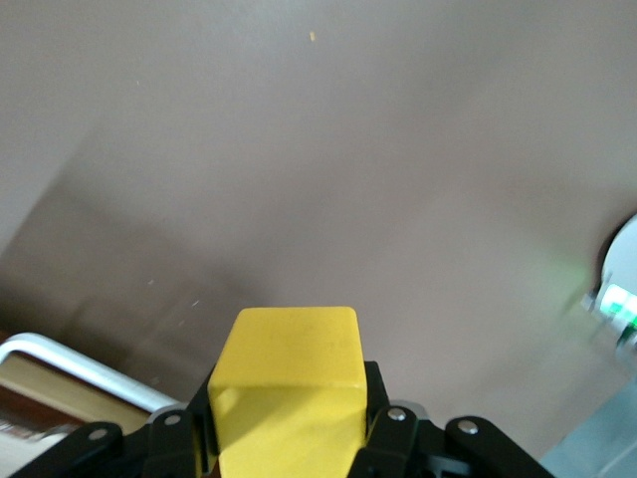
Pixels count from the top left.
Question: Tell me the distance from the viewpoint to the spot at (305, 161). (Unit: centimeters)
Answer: 41.2

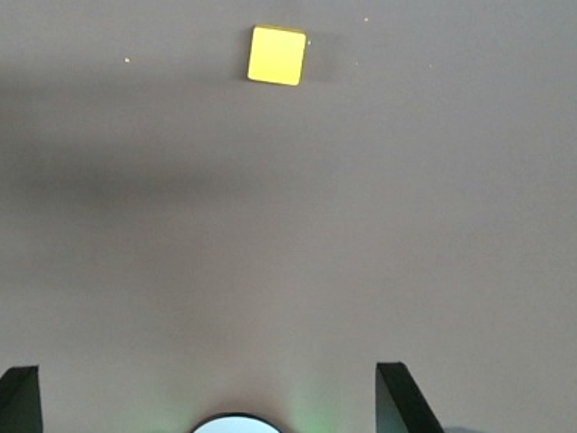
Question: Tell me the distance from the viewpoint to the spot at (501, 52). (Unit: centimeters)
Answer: 57.6

